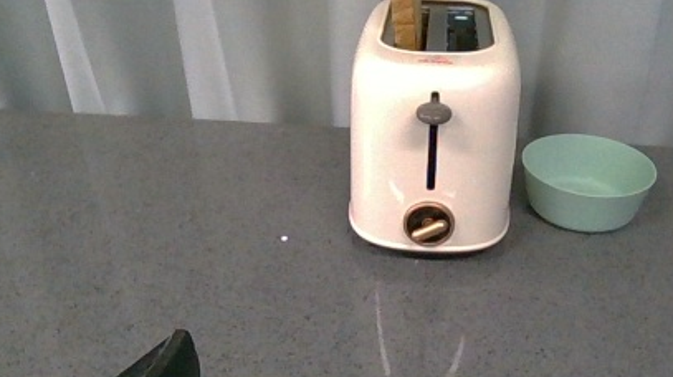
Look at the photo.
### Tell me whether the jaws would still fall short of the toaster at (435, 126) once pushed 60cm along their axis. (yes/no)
no

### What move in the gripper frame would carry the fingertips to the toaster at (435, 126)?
2.0cm to the right, 10.7cm down, 35.9cm forward

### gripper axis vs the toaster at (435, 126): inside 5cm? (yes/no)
no

